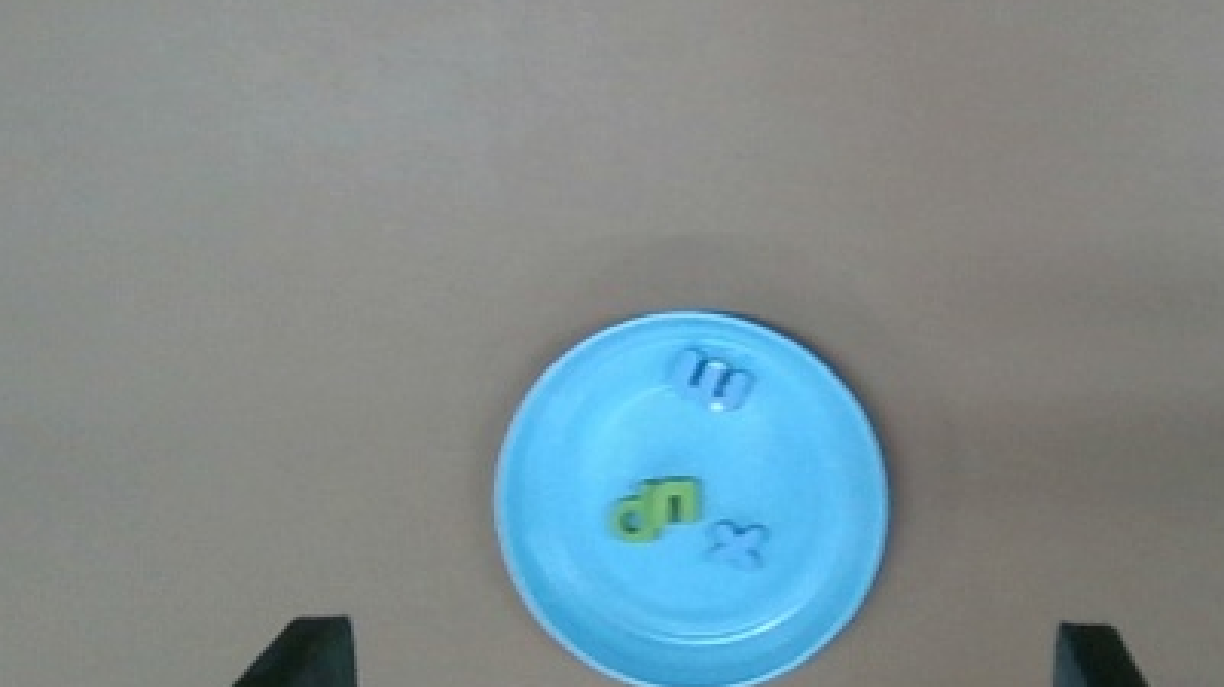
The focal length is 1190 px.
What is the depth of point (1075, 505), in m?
0.62
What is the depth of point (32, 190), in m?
0.63
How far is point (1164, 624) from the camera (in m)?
0.62
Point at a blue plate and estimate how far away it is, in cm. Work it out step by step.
Position in the image: (581, 428)
Opposite edges: (496, 502), (889, 502)
Span in the image = 889 − 496 = 393 px
Real span ≈ 20.2 cm
Distance = focal length × real span ÷ span in the image = 1190 × 20.2 ÷ 393 = 61.2 cm
